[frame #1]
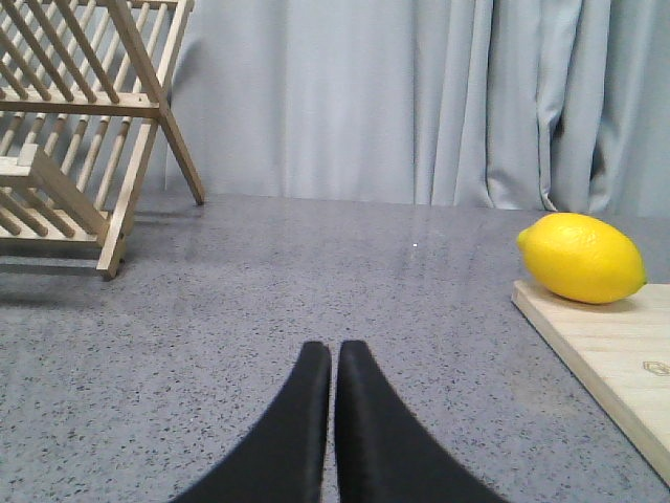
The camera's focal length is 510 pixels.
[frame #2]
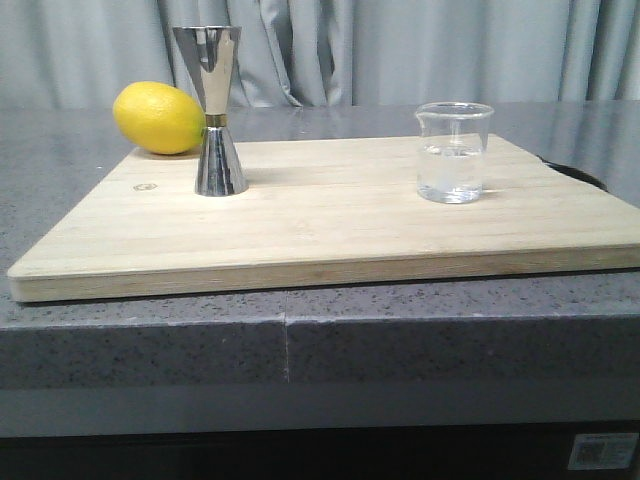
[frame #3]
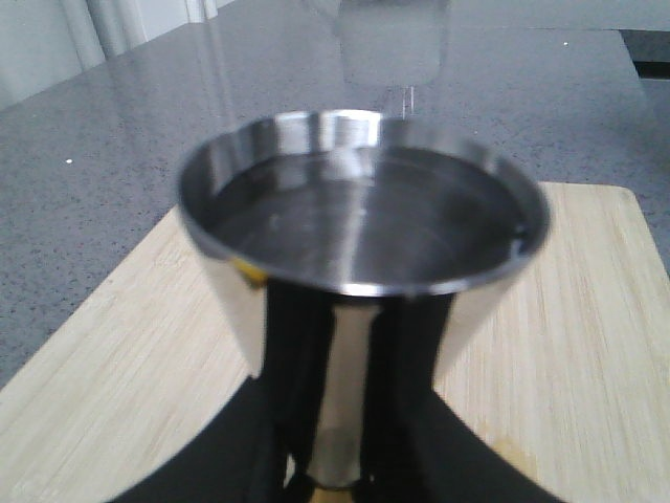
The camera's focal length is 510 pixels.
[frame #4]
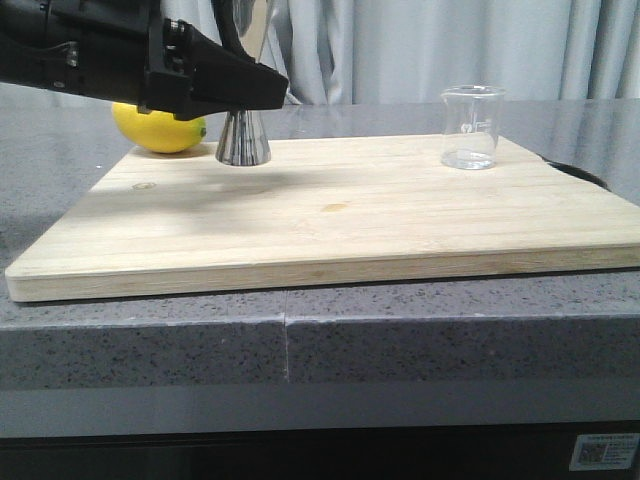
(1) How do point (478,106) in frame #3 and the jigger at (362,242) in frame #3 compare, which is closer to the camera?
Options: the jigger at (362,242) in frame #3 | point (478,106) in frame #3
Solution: the jigger at (362,242) in frame #3
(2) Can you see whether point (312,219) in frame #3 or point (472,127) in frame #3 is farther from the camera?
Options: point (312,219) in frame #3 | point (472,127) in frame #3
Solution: point (472,127) in frame #3
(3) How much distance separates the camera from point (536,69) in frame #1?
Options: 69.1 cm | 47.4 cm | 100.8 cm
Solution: 69.1 cm
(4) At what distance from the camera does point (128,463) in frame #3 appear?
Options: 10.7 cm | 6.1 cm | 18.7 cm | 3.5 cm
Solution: 18.7 cm
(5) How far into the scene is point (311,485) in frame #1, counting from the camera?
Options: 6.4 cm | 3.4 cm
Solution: 6.4 cm
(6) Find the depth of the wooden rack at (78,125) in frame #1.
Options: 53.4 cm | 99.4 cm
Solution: 53.4 cm
